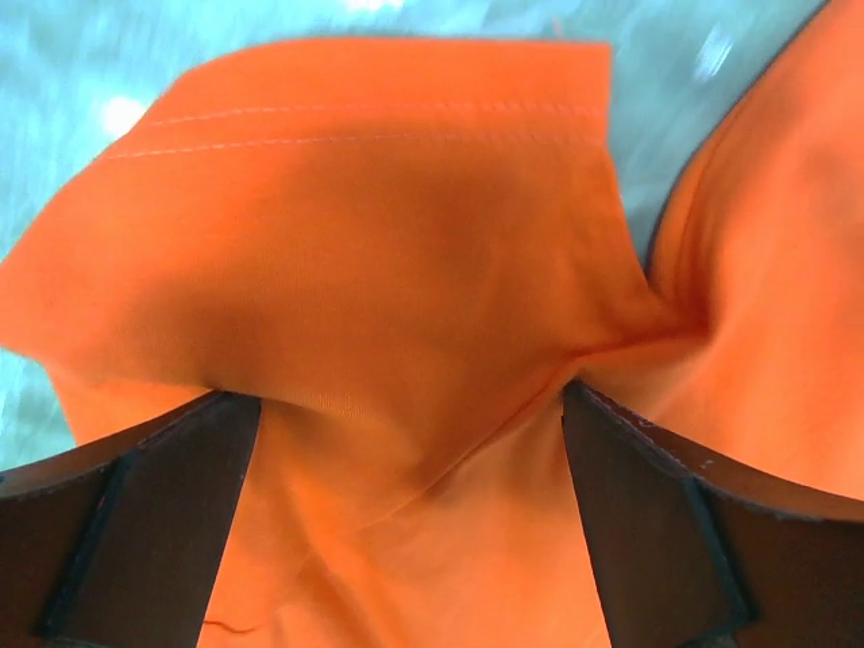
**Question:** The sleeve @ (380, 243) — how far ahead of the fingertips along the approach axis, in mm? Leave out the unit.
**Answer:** 18

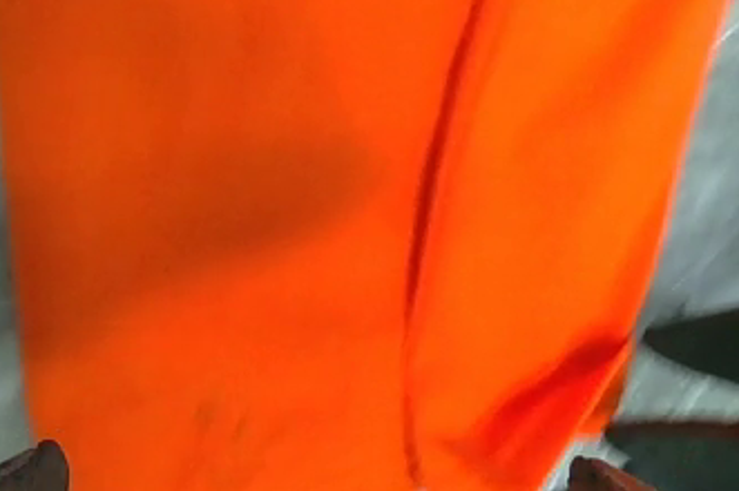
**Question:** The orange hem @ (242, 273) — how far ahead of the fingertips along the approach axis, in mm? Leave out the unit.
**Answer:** 65

